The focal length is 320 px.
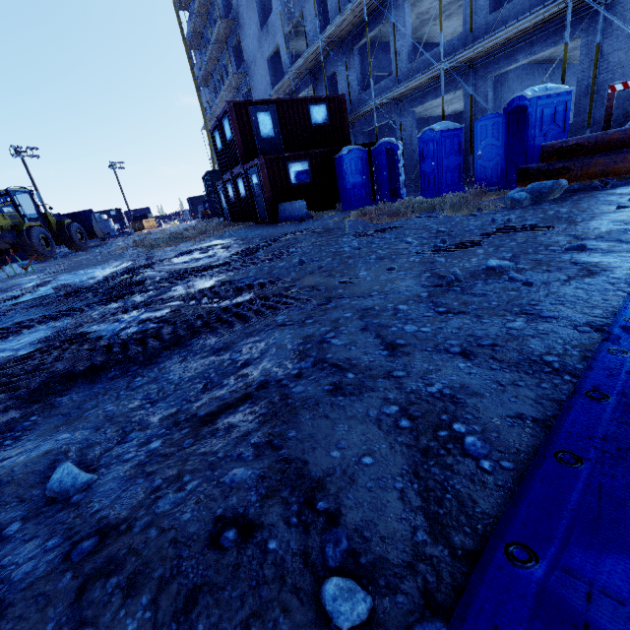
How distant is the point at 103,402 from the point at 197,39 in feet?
167

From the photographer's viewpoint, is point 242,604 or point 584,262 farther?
point 584,262

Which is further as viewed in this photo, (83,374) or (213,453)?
(83,374)

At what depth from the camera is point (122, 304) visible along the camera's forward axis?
4656 mm

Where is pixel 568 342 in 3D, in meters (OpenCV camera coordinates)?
(1.28, 0.14, 1.59)

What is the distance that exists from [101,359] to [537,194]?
7.51 meters

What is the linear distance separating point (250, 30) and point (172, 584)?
3630 centimetres

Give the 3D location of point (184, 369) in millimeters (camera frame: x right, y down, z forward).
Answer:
(-988, 414, 2387)

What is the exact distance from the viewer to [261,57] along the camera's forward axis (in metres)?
26.6

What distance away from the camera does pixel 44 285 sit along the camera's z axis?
8023mm

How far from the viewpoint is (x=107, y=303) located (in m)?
4.87

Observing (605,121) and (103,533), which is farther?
(605,121)

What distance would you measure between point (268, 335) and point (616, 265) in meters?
2.74

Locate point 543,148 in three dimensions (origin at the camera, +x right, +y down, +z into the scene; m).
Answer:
(4.92, -3.59, 6.77)

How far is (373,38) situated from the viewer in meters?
17.5

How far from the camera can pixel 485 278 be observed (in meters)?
2.66

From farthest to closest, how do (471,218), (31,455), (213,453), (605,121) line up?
(605,121) → (471,218) → (31,455) → (213,453)

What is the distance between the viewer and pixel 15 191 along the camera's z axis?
1852 centimetres

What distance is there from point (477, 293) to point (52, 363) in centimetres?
345

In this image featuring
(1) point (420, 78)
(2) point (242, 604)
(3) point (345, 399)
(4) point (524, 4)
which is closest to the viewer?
(2) point (242, 604)

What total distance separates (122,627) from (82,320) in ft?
13.6

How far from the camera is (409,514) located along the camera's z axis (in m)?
0.92

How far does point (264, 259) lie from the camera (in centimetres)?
584
